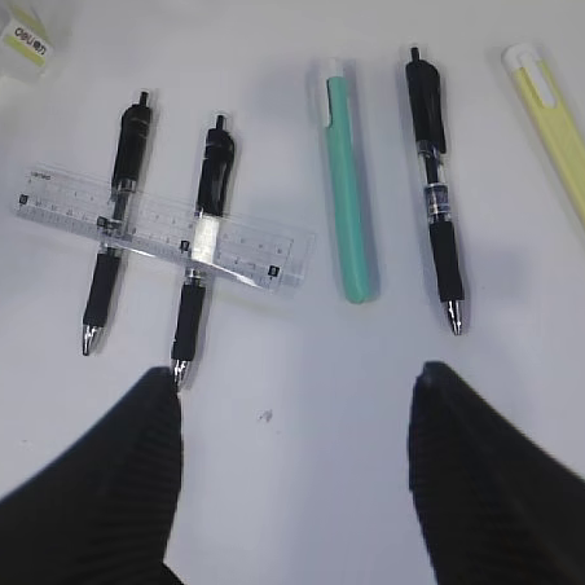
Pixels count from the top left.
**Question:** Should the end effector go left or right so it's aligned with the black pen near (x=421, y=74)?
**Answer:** right

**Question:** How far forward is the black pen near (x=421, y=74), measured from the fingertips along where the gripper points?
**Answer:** 22.6 centimeters

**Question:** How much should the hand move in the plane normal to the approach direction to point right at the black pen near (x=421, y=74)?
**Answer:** right: 7.0 centimeters, up: 2.2 centimeters

